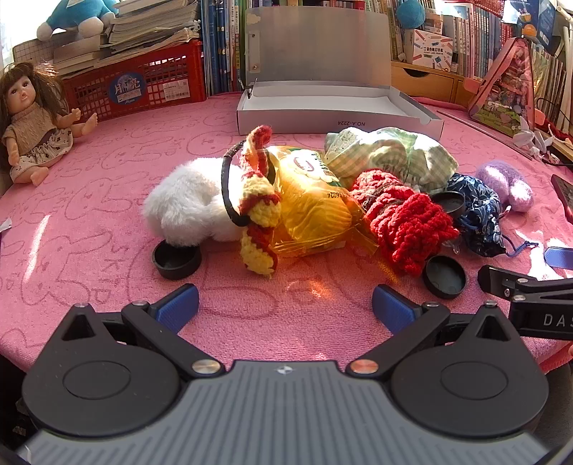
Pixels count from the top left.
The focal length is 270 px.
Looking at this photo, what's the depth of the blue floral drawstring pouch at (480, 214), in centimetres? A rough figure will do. 16cm.
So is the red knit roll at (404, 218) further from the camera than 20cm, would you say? No.
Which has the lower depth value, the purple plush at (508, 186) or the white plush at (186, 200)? The white plush.
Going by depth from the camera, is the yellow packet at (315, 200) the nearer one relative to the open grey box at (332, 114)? Yes.
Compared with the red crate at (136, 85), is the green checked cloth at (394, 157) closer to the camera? Yes.
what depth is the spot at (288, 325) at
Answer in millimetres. 143mm.
